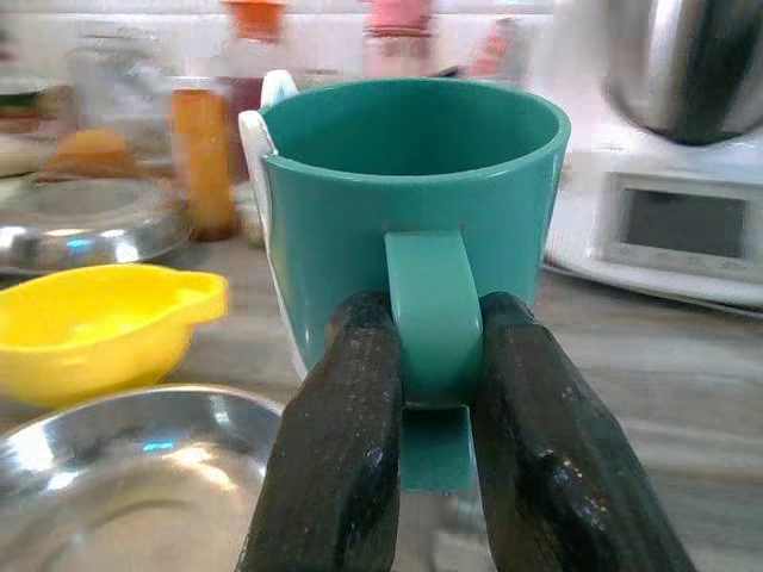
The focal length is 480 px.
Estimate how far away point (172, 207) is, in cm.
45.8
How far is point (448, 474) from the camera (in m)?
0.093
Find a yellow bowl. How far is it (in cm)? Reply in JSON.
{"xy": [75, 324], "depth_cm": 29.6}
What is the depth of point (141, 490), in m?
0.205
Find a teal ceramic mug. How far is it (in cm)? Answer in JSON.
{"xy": [403, 187], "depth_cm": 8.8}
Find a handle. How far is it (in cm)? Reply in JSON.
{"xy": [433, 291], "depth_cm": 8.1}
